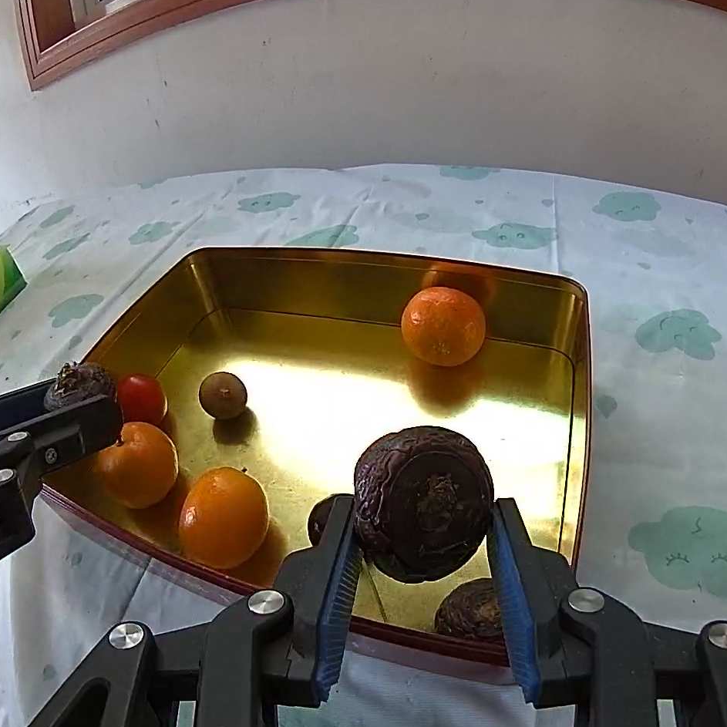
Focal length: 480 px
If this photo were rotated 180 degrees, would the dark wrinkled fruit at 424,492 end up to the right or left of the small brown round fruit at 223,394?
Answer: left
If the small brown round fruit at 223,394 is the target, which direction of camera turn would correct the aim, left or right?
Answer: left
